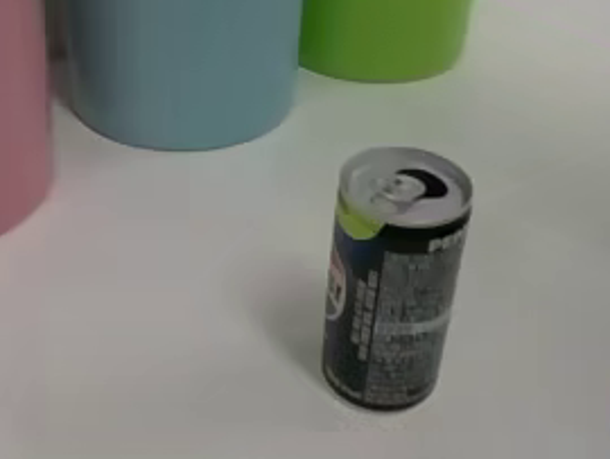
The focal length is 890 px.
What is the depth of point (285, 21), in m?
0.540
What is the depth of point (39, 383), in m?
0.383
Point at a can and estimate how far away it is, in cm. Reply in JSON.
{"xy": [396, 272], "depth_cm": 33.8}
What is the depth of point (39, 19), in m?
0.454
